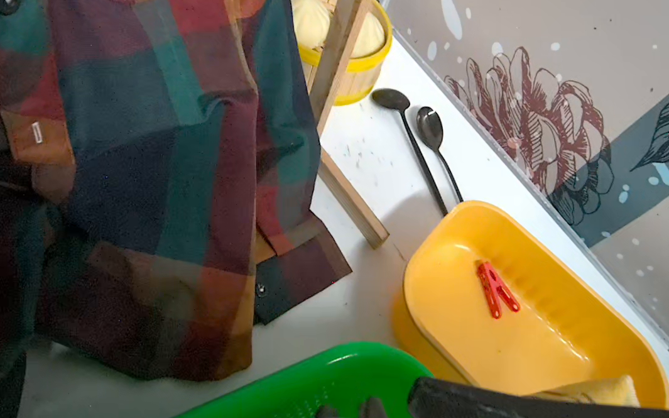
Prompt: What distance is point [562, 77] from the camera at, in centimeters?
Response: It's roughly 53.8 cm from the lens.

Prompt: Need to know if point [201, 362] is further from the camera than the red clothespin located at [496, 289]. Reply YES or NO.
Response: NO

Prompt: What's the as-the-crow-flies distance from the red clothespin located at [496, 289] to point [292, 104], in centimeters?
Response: Best guess: 27.6 cm.

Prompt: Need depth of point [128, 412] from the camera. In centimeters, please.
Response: 32.1 cm or so.

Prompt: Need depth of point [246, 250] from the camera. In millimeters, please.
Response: Approximately 325 mm.

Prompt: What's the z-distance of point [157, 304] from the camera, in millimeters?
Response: Roughly 329 mm from the viewpoint.

